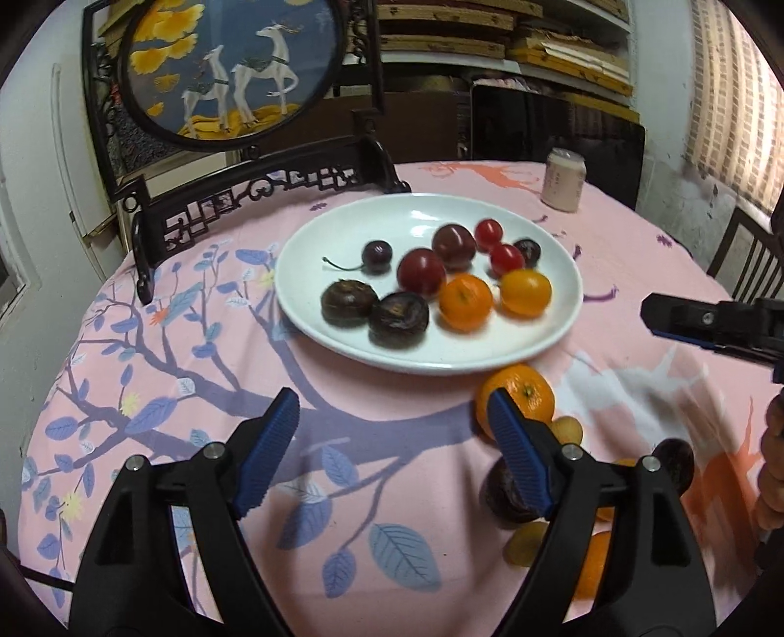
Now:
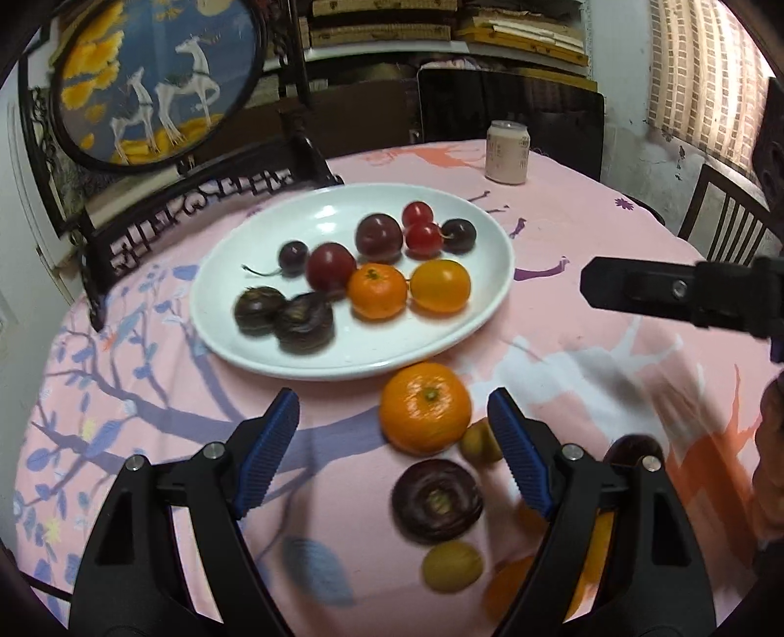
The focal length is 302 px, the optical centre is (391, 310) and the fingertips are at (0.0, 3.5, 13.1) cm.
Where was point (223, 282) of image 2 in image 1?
[303, 271]
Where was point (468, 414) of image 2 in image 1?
[552, 412]
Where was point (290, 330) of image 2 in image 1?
[389, 325]
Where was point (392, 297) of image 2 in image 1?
[481, 306]
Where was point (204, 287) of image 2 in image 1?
[286, 274]
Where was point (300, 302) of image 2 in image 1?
[396, 299]
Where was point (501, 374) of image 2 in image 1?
[568, 382]
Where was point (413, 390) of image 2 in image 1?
[513, 387]
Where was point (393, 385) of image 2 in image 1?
[494, 382]
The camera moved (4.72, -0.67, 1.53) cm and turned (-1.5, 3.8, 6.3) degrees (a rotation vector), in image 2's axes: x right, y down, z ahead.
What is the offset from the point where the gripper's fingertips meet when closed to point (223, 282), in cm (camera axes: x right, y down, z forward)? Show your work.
Match in image 1: (303, 271)
Lens distortion: too large to triangulate
Depth ≈ 22.7 cm
Right of the camera ≈ -14.3 cm
Down from the camera ≈ -2.4 cm
Offset = (right, down, depth) - fingertips = (-14.3, -2.4, 22.7) - (0.0, 3.5, 13.1) = (-14.3, -5.9, 9.6) cm
Between the fingers? no
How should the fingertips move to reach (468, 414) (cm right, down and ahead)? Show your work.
Match in image 1: (552, 412)
Lens distortion: too large to triangulate
Depth ≈ 13.2 cm
Right of the camera ≈ 3.6 cm
Down from the camera ≈ 4.9 cm
Offset = (right, down, depth) - fingertips = (3.6, 4.9, 13.2) - (0.0, 3.5, 13.1) = (3.6, 1.4, 0.1) cm
Between the fingers? maybe
